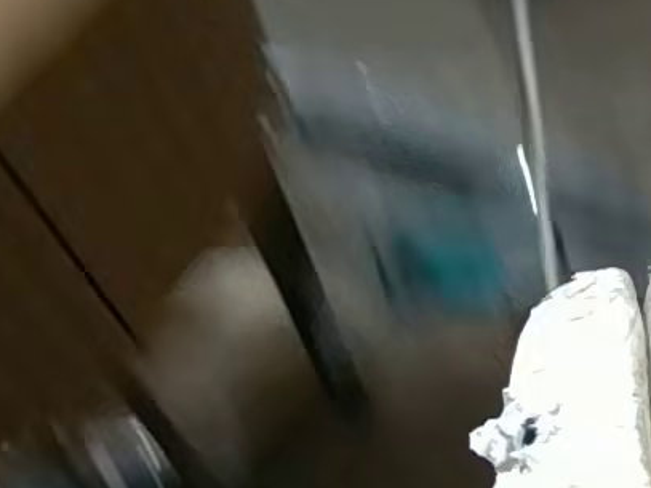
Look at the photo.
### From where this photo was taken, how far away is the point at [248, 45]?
The point at [248, 45] sits about 0.471 m away.

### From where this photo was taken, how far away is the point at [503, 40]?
The point at [503, 40] sits about 0.782 m away.

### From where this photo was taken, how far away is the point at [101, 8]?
The point at [101, 8] sits about 0.359 m away.

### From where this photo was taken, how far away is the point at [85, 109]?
The point at [85, 109] sits about 0.368 m away.

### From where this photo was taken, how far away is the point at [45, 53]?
The point at [45, 53] sits about 0.345 m away.

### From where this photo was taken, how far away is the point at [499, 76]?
The point at [499, 76] sits about 0.811 m away.

